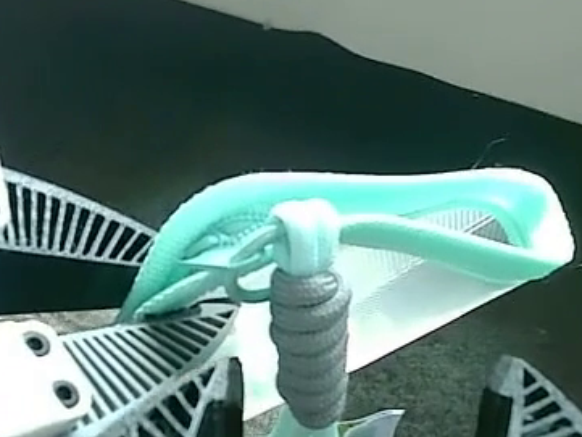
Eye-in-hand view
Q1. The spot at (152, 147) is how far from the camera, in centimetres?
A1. About 50.1 centimetres.

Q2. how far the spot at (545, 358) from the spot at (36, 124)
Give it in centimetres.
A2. ~37.2 centimetres

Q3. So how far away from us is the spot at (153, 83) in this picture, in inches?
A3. 21.9 inches.

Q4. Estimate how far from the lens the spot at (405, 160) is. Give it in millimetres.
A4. I'd estimate 486 millimetres.

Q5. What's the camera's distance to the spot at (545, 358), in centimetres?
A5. I'd say 37.6 centimetres.

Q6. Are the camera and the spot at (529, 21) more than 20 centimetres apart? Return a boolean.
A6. True

